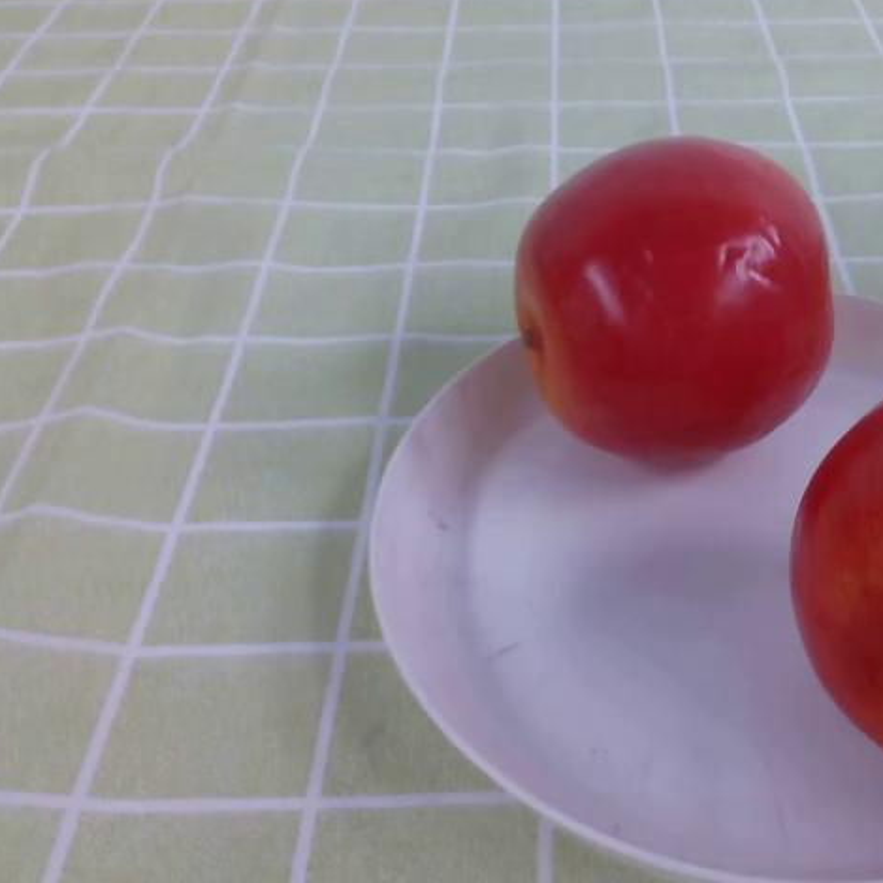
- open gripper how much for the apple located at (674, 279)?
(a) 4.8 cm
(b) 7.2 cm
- b
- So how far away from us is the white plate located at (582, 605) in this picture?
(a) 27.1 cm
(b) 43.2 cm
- a
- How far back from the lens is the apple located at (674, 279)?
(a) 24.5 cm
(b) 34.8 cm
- a
